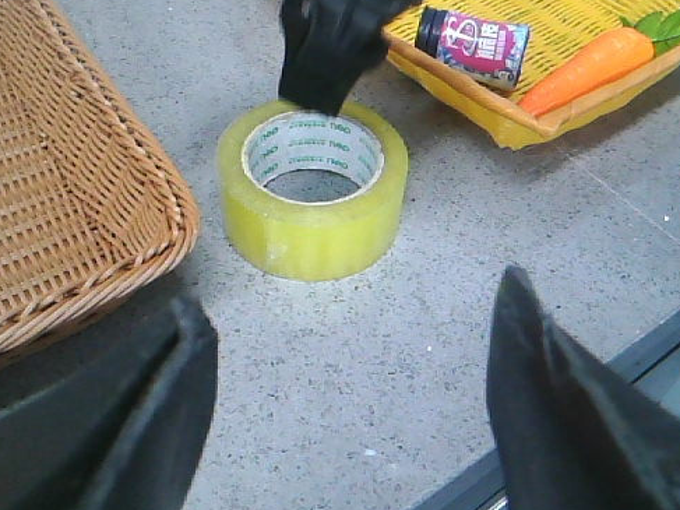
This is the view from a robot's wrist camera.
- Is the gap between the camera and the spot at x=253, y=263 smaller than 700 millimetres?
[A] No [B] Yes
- B
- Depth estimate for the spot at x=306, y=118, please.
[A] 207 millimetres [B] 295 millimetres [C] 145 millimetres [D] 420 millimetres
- D
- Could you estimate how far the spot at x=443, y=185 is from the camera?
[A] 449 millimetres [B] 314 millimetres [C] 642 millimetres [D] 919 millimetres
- A
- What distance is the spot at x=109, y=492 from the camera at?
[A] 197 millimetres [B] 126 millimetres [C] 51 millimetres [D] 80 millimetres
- D
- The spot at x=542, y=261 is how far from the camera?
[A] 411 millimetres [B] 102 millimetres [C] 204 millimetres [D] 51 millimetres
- A
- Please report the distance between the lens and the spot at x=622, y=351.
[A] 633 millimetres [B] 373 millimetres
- B
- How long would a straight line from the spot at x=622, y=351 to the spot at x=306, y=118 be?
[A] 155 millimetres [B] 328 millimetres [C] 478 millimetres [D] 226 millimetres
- D
